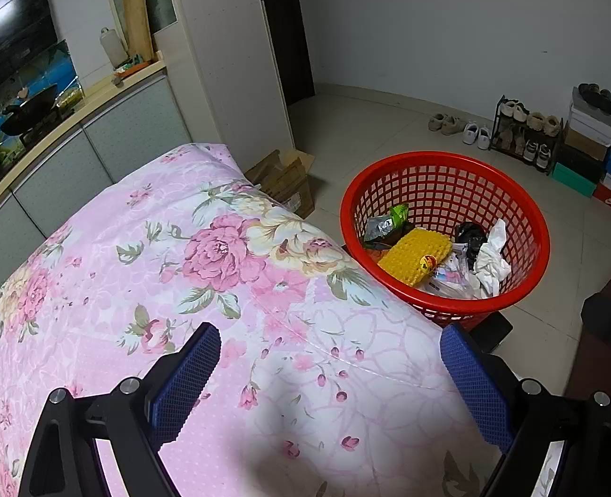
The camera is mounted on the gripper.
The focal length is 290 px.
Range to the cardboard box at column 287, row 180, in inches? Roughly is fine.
around 42 inches
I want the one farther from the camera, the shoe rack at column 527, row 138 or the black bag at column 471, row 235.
the shoe rack
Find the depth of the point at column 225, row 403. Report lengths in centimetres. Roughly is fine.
around 16 centimetres
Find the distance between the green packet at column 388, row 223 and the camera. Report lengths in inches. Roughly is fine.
around 12 inches
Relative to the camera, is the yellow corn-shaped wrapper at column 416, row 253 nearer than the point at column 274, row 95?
yes
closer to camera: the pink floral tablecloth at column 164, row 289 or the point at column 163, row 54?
the pink floral tablecloth at column 164, row 289
